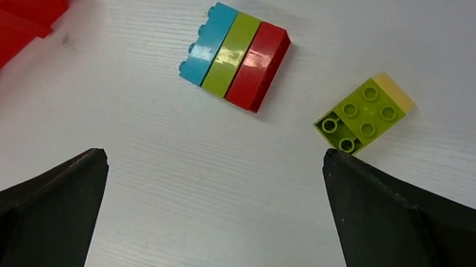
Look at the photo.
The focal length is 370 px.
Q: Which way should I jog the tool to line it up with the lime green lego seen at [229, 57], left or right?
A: right
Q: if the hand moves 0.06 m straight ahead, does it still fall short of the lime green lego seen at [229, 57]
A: yes
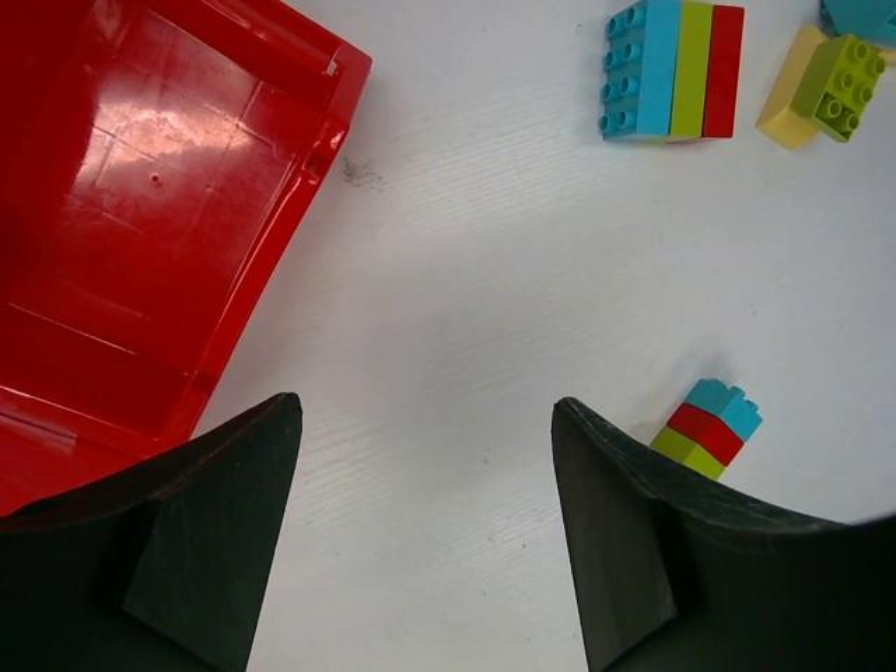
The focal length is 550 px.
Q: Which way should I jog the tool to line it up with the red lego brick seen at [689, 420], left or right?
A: right
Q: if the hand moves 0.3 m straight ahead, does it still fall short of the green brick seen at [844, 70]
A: no
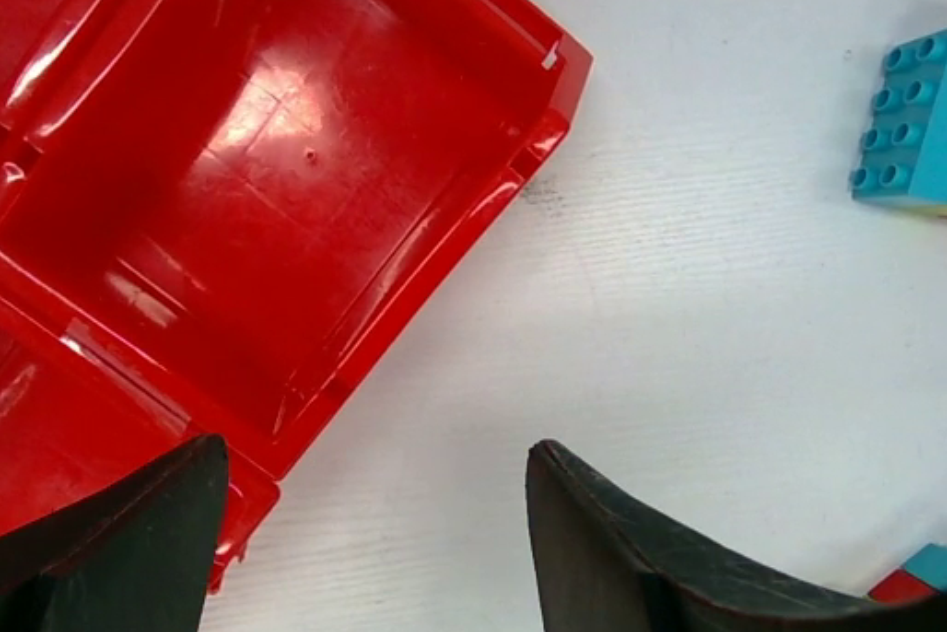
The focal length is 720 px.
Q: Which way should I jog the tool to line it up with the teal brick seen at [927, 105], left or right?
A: right
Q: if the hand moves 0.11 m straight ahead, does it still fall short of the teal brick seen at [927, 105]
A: yes
